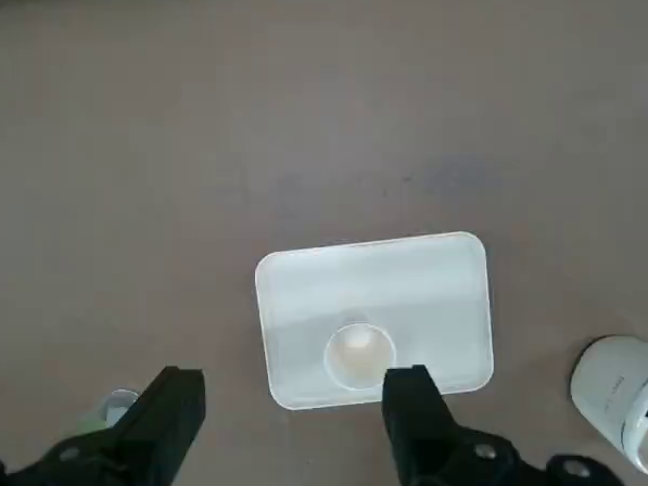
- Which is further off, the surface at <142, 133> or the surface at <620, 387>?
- The surface at <142, 133>.
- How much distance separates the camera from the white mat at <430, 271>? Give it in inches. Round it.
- Approximately 22in.
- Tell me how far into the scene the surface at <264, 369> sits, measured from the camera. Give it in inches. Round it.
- Approximately 23in.
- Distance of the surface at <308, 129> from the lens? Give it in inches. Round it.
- Approximately 22in.
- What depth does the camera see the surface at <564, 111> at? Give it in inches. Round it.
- Approximately 21in.
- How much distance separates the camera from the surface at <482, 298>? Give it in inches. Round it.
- Approximately 22in.
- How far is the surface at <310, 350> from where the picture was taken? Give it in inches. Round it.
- Approximately 23in.
